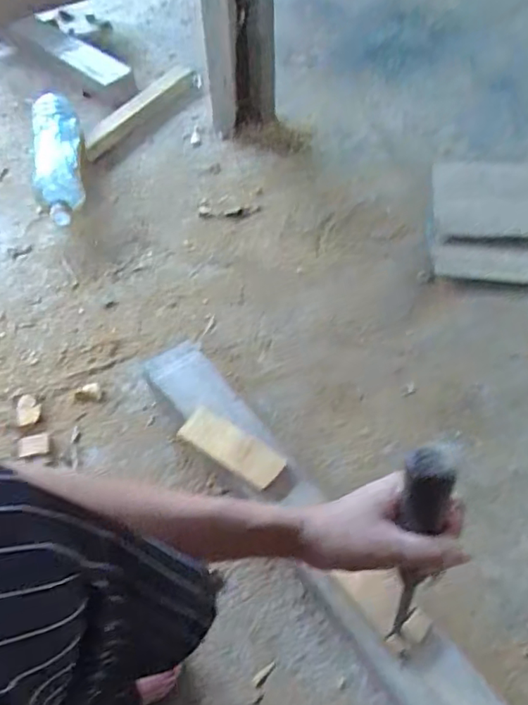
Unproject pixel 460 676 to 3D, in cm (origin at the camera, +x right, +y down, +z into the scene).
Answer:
(16.7, 27.4, 46.0)

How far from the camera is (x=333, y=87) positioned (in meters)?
1.112

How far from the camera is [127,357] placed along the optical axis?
0.730m

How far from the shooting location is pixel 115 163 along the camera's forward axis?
3.221 feet

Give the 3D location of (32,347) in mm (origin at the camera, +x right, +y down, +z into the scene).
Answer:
(-324, -7, 758)

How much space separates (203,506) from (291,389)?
0.346m

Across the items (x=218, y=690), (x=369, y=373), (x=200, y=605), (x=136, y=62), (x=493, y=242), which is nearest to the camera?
(x=200, y=605)

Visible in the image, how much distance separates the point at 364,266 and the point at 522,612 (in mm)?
482

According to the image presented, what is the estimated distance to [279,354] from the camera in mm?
725

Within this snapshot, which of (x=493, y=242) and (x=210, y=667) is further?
(x=493, y=242)

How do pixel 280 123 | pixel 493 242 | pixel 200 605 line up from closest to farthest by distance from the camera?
pixel 200 605 < pixel 493 242 < pixel 280 123

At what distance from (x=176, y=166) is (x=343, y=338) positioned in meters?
0.480

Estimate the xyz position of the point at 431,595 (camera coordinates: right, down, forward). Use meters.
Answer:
(0.172, 0.248, 0.556)

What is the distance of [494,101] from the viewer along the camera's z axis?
1.047 m

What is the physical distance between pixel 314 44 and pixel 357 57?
10.4 cm

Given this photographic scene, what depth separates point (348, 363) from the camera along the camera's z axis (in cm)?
71.3

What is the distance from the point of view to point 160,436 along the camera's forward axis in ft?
2.194

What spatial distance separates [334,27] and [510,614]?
1.234 meters

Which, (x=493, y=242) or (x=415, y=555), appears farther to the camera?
(x=493, y=242)

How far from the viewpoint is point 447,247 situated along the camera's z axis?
2.664ft

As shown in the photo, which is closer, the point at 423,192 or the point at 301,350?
the point at 301,350

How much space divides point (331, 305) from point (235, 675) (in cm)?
46.3

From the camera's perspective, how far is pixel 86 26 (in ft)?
4.411
